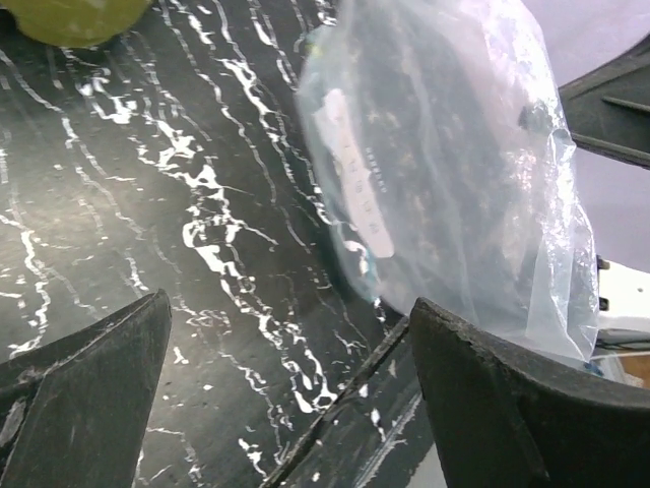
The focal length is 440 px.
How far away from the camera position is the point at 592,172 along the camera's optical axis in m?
0.707

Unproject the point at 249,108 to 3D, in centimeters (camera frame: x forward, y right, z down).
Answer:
(41.6, -7.3, -12.9)

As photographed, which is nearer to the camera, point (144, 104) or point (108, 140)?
point (108, 140)

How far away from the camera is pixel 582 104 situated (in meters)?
0.235

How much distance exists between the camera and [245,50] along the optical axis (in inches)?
16.69

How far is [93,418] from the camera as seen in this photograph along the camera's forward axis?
0.092 m

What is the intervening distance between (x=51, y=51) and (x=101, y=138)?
0.071 metres

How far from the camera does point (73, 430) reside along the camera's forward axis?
84 mm

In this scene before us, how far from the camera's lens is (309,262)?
432 mm

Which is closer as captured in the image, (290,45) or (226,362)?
(226,362)

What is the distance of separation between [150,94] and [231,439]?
0.952ft

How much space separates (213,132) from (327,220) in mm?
144

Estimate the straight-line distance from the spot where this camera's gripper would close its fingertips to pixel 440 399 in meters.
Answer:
0.057

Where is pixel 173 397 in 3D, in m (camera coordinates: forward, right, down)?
(0.324, -0.116, 0.116)

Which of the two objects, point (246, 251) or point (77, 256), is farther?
point (246, 251)

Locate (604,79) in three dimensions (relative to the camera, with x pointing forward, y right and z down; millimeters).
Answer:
(230, 140, -82)

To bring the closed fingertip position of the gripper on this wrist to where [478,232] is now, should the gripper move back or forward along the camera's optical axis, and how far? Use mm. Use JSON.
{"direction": "forward", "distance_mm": 119}

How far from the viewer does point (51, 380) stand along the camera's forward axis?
0.076 m

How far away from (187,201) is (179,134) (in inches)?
2.30

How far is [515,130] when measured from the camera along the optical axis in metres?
0.234

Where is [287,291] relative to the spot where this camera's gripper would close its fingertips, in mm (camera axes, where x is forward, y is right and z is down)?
(260, -22, 24)

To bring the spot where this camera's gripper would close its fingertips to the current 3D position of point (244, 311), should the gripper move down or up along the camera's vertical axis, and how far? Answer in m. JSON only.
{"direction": "down", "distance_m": 0.038}

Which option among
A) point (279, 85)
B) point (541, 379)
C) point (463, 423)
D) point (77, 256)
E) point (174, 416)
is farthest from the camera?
point (279, 85)

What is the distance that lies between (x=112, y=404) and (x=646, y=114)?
0.896ft

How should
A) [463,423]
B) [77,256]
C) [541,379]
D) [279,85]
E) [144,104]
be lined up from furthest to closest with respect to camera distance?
[279,85]
[144,104]
[77,256]
[463,423]
[541,379]

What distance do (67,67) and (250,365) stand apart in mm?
275

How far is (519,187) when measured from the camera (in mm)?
238
